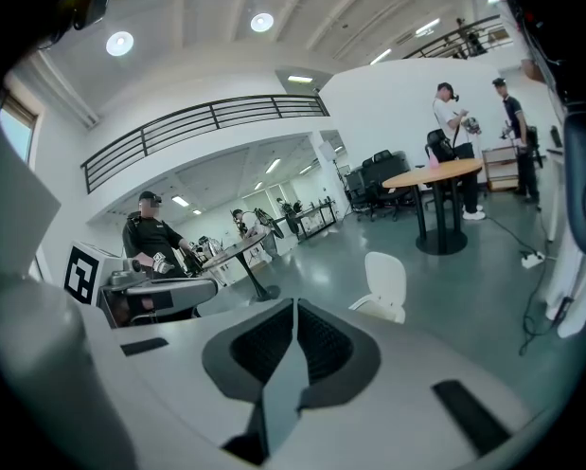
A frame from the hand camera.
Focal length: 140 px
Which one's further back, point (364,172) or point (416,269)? It's point (364,172).
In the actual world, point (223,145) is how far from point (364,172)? Close to 2.79 metres.
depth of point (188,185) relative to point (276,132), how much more Estimated 0.61 metres.
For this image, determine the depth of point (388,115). Maybe 2.03 metres.
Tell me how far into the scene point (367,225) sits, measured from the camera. Close to 2.35 metres.
